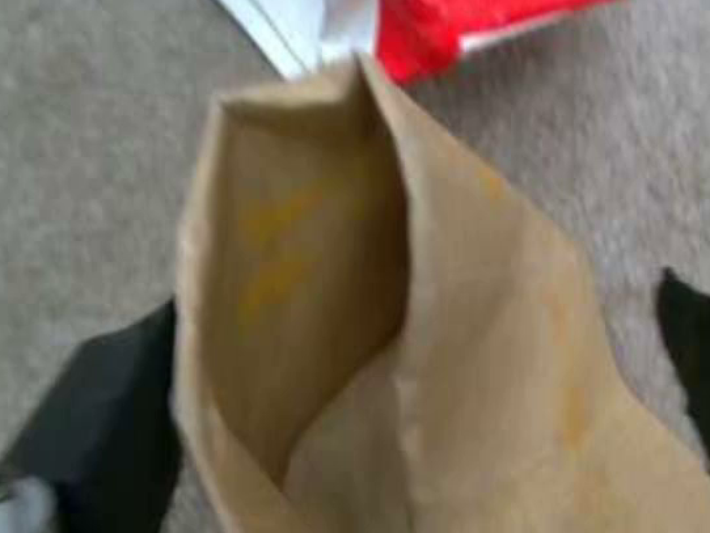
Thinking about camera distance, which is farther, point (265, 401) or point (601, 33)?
point (601, 33)

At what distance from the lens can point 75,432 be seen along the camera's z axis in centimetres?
8.7

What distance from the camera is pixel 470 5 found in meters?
0.155

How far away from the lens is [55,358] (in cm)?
16.7

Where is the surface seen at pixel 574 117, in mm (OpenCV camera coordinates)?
(68, -34, 195)

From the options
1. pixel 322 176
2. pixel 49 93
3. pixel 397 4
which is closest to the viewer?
pixel 322 176

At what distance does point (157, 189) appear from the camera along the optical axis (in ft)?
0.601

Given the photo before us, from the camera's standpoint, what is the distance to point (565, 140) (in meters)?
0.192

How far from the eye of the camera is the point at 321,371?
15.0 centimetres

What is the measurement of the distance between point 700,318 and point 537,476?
5.2 cm

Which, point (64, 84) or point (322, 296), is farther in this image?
point (64, 84)

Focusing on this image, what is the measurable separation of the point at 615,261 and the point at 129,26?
6.07 inches

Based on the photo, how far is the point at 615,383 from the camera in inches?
6.55

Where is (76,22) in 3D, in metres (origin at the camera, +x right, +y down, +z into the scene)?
(-0.084, -0.055, 0.202)

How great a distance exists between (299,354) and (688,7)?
16.1 cm

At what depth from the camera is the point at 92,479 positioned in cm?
8.2

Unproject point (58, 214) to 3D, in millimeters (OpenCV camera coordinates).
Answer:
(-81, -11, 180)

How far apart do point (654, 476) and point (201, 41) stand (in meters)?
0.159

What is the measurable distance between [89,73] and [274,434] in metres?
0.106

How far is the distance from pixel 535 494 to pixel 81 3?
17.2 centimetres

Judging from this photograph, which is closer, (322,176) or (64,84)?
(322,176)

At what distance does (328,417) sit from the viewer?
0.518ft

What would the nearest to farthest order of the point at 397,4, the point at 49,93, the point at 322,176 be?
the point at 322,176
the point at 397,4
the point at 49,93
